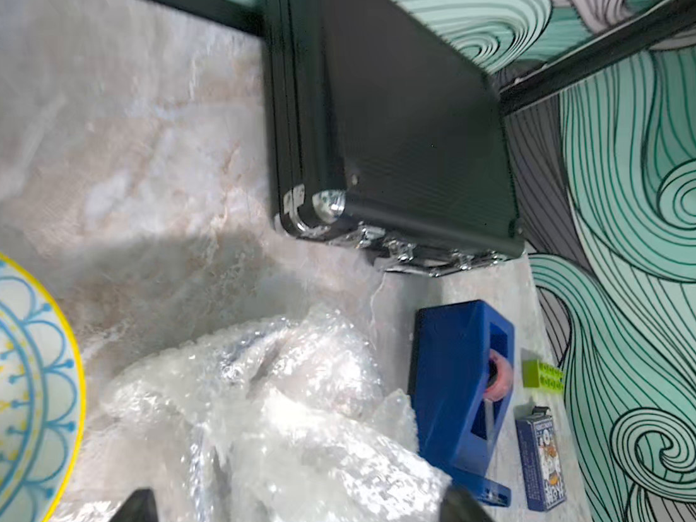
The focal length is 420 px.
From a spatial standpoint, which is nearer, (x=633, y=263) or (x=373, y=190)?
(x=373, y=190)

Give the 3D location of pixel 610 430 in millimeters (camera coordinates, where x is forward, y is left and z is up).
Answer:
(665, -374, -229)

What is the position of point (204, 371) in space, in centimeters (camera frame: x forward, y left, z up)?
(17.8, 6.3, -4.5)

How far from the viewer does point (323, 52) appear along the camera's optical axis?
0.291 metres

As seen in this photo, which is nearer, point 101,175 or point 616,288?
point 101,175

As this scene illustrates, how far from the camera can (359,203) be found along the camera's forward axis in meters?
0.285

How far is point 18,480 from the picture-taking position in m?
0.152

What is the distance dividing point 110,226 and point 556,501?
1.763ft

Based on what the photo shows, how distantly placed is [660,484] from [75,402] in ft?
2.456

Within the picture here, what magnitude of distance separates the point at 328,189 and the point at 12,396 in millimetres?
194

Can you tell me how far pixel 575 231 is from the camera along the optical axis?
66.1 cm

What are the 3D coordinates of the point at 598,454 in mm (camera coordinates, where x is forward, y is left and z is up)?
(677, -364, -268)

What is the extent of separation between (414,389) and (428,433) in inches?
1.59

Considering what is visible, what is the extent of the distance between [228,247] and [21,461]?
156 millimetres

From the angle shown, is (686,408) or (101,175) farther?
(686,408)

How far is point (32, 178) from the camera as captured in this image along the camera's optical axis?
20.2 centimetres

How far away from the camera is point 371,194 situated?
294 mm

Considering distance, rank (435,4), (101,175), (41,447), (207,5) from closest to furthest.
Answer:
(41,447), (101,175), (207,5), (435,4)

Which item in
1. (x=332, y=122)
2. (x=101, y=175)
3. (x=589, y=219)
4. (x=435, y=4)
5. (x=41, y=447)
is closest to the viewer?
(x=41, y=447)

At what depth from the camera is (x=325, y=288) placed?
1.100 feet

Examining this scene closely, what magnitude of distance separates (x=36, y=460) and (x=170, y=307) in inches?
4.00

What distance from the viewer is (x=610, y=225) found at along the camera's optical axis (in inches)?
24.92

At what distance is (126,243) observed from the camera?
9.09 inches
